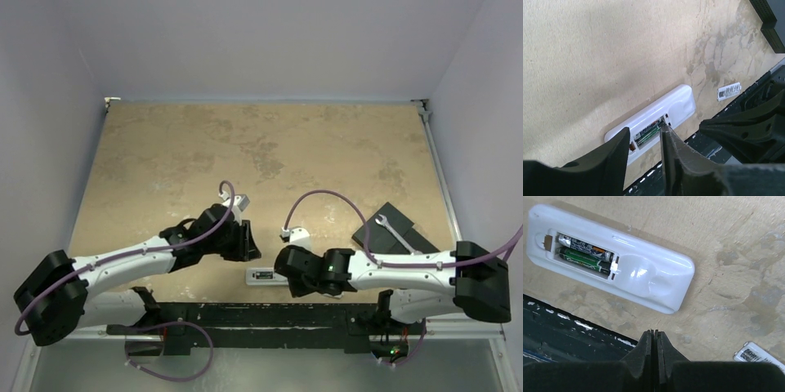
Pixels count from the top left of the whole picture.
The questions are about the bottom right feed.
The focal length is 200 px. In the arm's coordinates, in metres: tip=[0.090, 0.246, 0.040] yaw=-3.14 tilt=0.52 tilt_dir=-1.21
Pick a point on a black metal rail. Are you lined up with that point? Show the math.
Black metal rail: pixel (530, 318)
Where the gripper would land: (661, 317)
Offset right in the picture ~ -0.134 m
Offset up in the picture ~ -0.011 m
Picture right, in the arm's axes = (cos(yaw), sin(yaw)) = (cos(-3.14), sin(-3.14)) = (-1.000, -0.002)
Picture up, in the arm's axes = (-sin(yaw), cos(yaw)) = (0.002, -1.000)
Move = offset right * picture right + offset up * picture up = -0.134 * (-1.000, -0.002) + (-0.011) * (0.002, -1.000) = (0.134, 0.011) m
Target = tip + move = (0.090, 0.246) + (0.134, 0.011) = (0.224, 0.257) m
Length of the move = sqrt(0.134**2 + 0.011**2) = 0.134 m
Lined up (within 0.02 m)? 0.134 >= 0.02, so no
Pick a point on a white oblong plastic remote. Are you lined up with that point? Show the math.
White oblong plastic remote: pixel (643, 273)
Where the gripper would land: (661, 317)
Offset right in the picture ~ -0.010 m
Offset up in the picture ~ 0.043 m
Picture right, in the arm's axes = (cos(yaw), sin(yaw)) = (cos(-3.14), sin(-3.14)) = (-1.000, -0.002)
Picture up, in the arm's axes = (-sin(yaw), cos(yaw)) = (0.002, -1.000)
Move = offset right * picture right + offset up * picture up = -0.010 * (-1.000, -0.002) + 0.043 * (0.002, -1.000) = (0.010, -0.043) m
Target = tip + move = (0.090, 0.246) + (0.010, -0.043) = (0.100, 0.203) m
Length of the move = sqrt(0.010**2 + (-0.043)**2) = 0.044 m
Lined up (within 0.02 m)? 0.044 >= 0.02, so no
